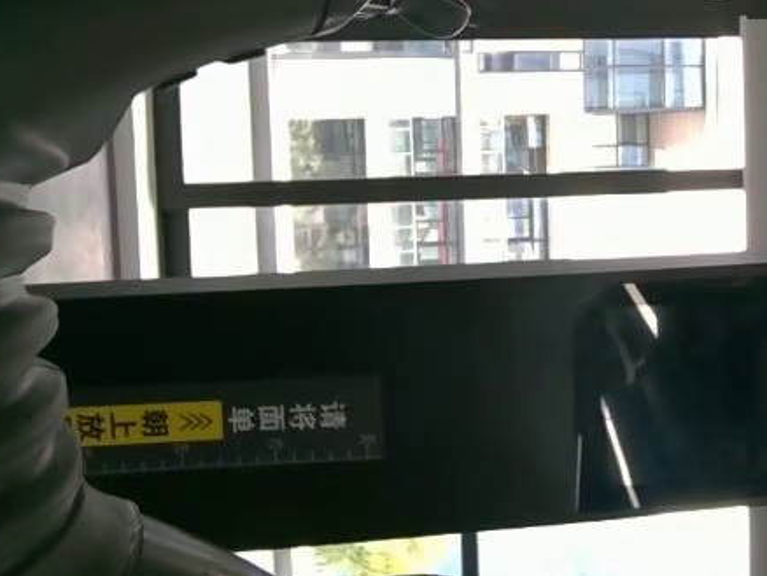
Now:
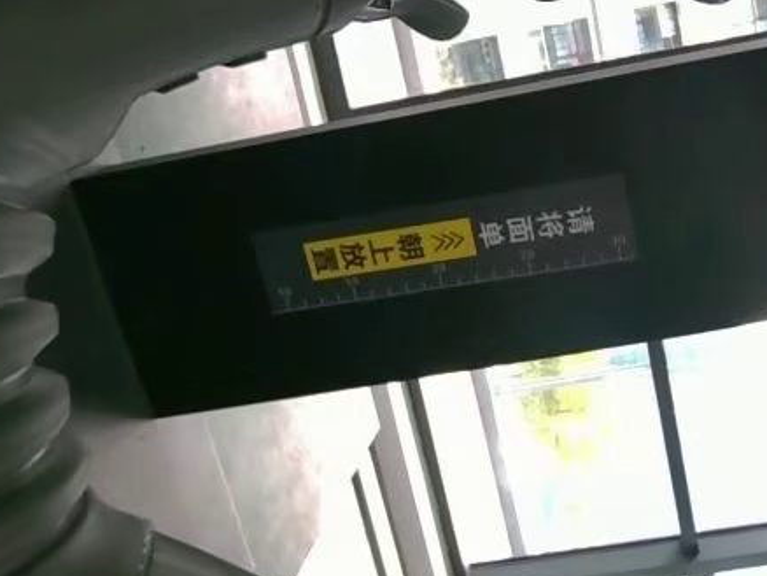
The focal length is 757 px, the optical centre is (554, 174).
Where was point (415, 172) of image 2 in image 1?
[173, 350]
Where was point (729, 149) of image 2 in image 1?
[483, 364]
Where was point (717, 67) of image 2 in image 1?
[480, 288]
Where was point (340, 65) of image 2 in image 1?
[184, 138]
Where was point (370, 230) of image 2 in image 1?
[116, 402]
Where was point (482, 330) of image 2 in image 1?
[217, 515]
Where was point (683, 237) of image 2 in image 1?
[431, 442]
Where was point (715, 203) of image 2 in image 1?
[464, 413]
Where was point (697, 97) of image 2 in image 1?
[459, 313]
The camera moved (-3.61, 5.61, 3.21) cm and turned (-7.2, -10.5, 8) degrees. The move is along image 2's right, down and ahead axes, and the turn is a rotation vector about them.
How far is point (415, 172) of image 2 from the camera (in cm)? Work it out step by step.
Same point in image 1: (173, 350)
Lens distortion: small
Without the rotation = (173, 350) rotated by (7.2, 10.5, -8) degrees = (359, 281)
Parallax in y = 281 - 172 = 109 px
Pixels from centre = 281 - 174 = 107 px
Depth = (focal length × move down - pixels from centre × move ahead) / parallax = (757 × 5.61 - 107 × 3.21) / 109 = (4246.77 - 343.47) / 109 = 3903.3 / 109 = 35.8 cm
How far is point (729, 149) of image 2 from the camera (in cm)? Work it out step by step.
Same point in image 1: (483, 364)
Lens distortion: small
Without the rotation = (483, 364) rotated by (7.2, 10.5, -8) degrees = (642, 264)
Parallax in y = 264 - 149 = 115 px
Pixels from centre = 264 - 174 = 90 px
Depth = (focal length × move down - pixels from centre × move ahead) / parallax = (757 × 5.61 - 90 × 3.21) / 115 = (4246.77 - 288.9) / 115 = 3957.87 / 115 = 34.4 cm
